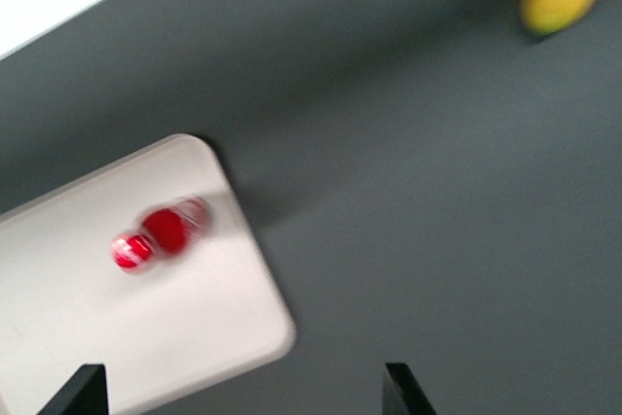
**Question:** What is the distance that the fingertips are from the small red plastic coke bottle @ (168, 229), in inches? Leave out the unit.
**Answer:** 10.3

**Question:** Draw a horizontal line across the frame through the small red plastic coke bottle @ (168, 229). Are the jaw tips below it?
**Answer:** yes

